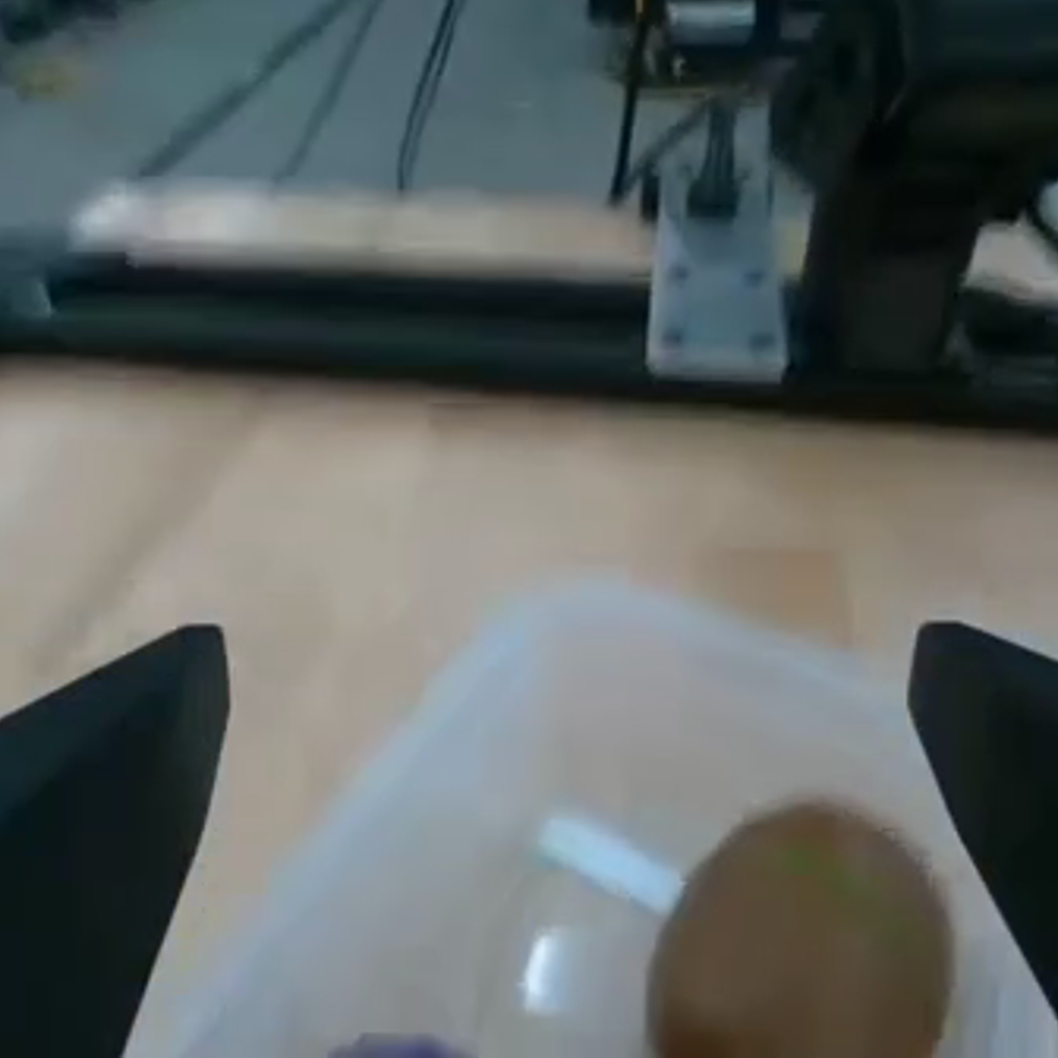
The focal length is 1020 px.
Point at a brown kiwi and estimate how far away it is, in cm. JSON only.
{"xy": [804, 952], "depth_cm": 17.7}
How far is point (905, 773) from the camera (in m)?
0.21
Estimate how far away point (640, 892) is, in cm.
23.3
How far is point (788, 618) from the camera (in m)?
0.30
